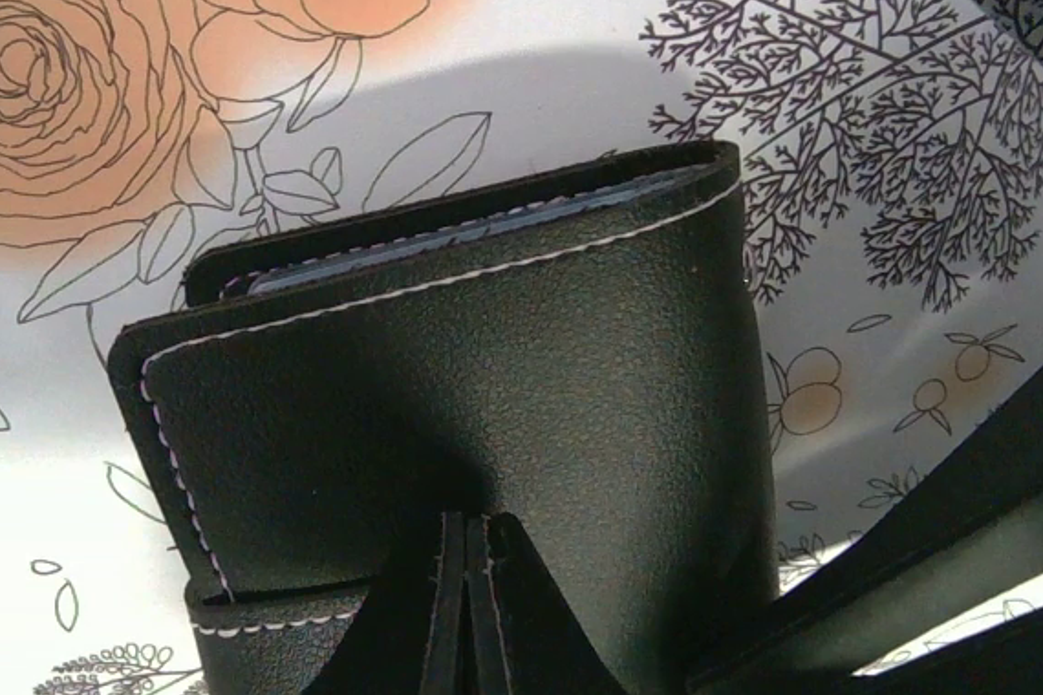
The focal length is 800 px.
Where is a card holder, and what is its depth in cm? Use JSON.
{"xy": [474, 352], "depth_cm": 9.5}
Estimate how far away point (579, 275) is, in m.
0.095
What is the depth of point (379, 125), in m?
0.100
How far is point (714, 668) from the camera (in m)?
0.115
